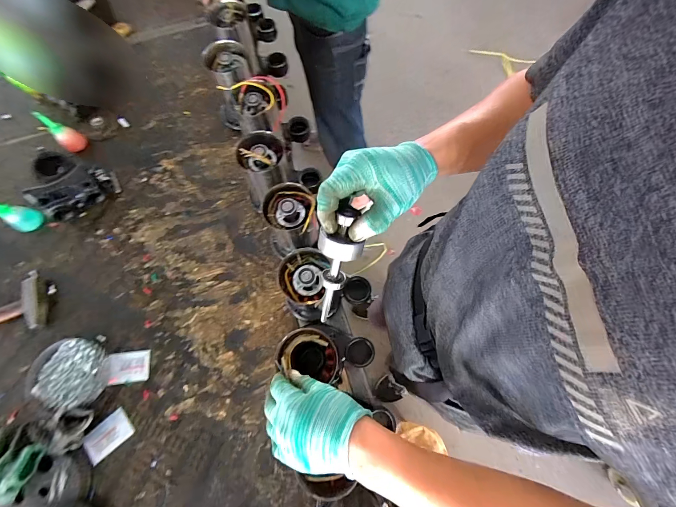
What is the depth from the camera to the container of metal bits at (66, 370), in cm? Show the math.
Edges: (26, 381), (107, 381)
Physical size parallel to the image plane ≈ 15.8 cm
Size in pixels = 107 - 26 = 81 px
Focal length ≈ 300 px
Depth = focal length × physical size / size in pixels = 300 × 15.8 / 81 = 58.5 cm
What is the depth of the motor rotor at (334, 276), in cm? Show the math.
Edges: (352, 197), (321, 322)
Physical size parallel to the image plane ≈ 15.5 cm
Size in pixels = √((352 - 321)² + (322 - 197)²) = 129 px
Depth = focal length × physical size / size in pixels = 300 × 15.5 / 129 = 36.0 cm
